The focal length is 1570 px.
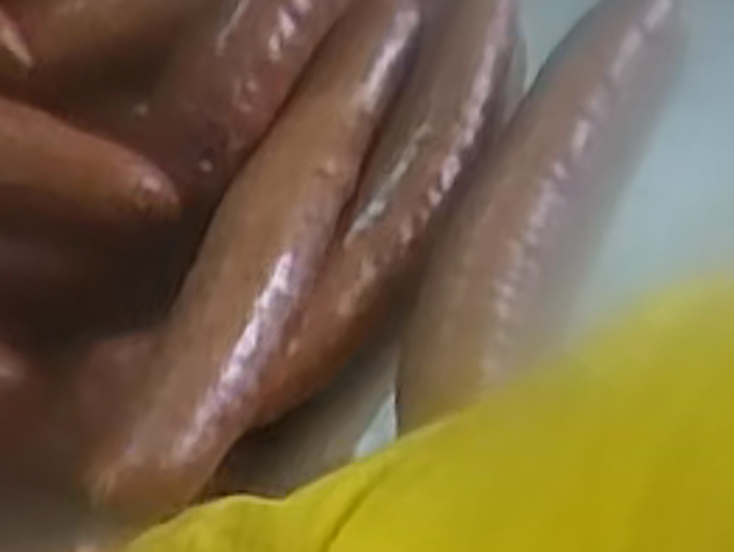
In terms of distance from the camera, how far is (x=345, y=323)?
0.54 meters

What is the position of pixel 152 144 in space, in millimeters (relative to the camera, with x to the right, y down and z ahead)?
(-72, -44, 530)

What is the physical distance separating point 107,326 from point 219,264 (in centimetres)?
7.0

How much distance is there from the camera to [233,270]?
0.49 meters

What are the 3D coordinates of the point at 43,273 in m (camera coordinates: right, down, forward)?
(-0.107, -0.001, 0.522)

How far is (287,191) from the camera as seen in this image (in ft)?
1.74

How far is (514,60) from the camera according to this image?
64.8 cm

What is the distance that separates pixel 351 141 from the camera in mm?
573

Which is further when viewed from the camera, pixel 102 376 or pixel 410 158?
pixel 410 158

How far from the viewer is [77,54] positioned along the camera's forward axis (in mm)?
575

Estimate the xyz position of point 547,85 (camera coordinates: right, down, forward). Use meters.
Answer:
(0.069, -0.073, 0.603)

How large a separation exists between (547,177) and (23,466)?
212mm

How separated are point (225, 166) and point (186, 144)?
1.5 cm

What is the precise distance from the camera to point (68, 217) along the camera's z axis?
51.4 centimetres

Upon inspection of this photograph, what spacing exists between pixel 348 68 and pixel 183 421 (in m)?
0.21

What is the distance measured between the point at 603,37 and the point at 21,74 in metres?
0.23

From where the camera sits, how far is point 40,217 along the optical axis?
20.14 inches

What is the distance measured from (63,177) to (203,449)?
117mm

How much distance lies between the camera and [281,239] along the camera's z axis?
0.51m
